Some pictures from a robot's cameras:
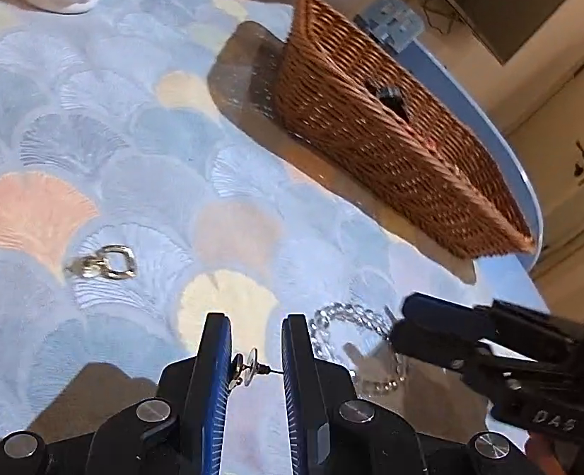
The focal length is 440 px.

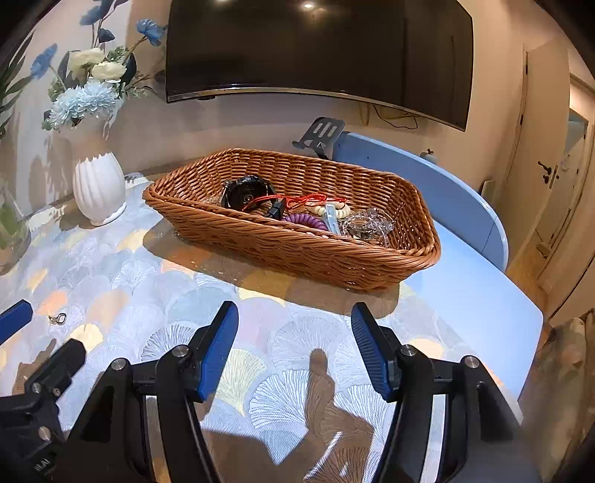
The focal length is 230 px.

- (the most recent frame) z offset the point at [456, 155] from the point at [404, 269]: 730mm
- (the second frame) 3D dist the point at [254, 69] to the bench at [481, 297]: 442mm
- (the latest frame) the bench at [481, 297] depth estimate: 199mm
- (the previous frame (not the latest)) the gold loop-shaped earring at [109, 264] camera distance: 162mm
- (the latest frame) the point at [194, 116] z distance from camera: 359mm
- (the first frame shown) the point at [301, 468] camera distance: 76mm
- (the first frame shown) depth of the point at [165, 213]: 197mm
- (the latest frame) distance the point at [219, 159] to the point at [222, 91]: 110mm
